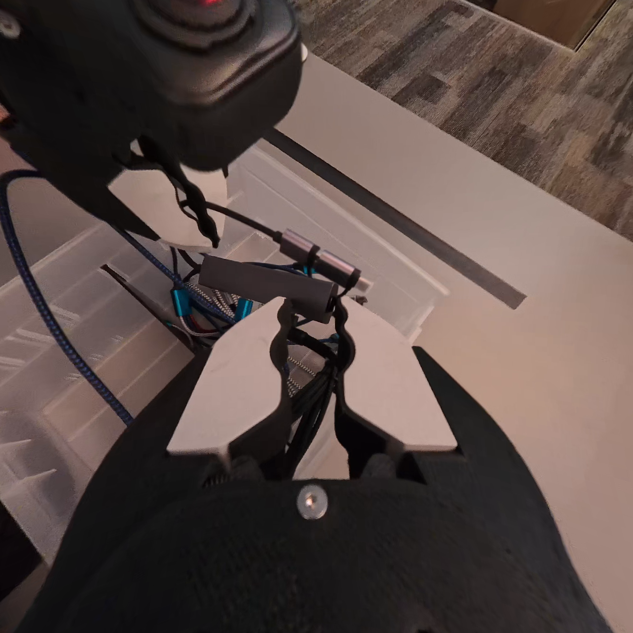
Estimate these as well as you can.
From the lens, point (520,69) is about sixty-two inches away.
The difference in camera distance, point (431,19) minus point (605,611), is fifty-eight inches.
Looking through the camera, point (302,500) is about two inches away.
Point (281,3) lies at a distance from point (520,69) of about ninety-five inches.
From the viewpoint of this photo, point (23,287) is seven inches away.
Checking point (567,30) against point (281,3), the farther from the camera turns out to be point (567,30).
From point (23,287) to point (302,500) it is nine inches.
